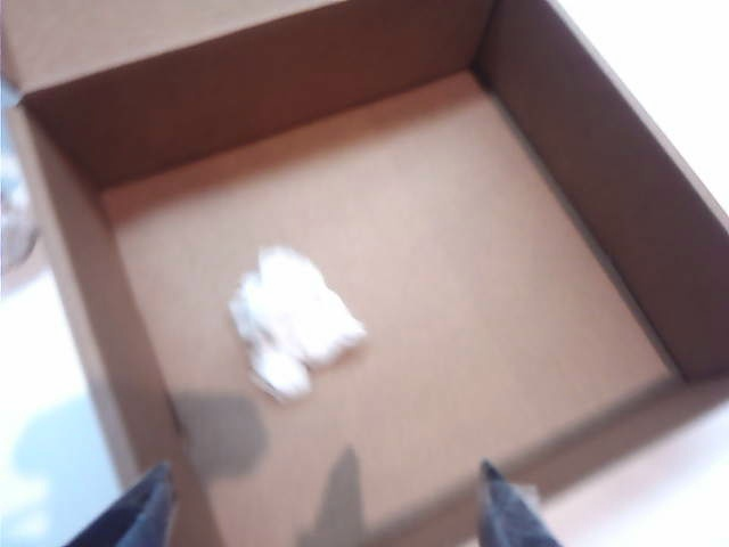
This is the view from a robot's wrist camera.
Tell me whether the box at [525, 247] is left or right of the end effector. right
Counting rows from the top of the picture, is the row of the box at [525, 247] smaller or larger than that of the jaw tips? smaller
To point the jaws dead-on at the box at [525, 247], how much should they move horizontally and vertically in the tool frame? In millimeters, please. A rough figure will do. right by 76 mm, then down by 23 mm
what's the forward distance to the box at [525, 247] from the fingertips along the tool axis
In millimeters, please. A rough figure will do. 146 mm
